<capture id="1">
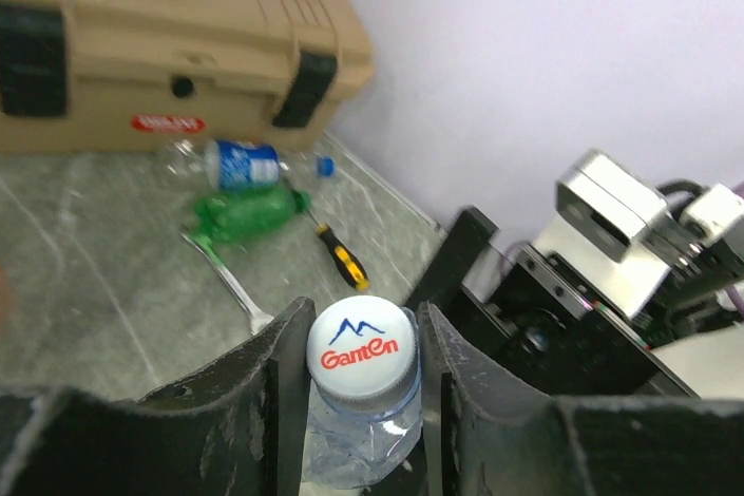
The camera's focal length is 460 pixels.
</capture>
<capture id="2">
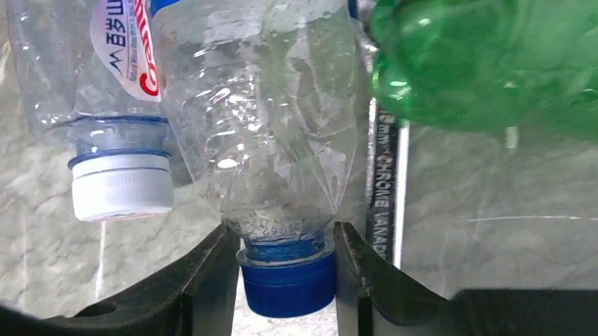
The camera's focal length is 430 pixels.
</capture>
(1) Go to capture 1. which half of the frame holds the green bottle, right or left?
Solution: left
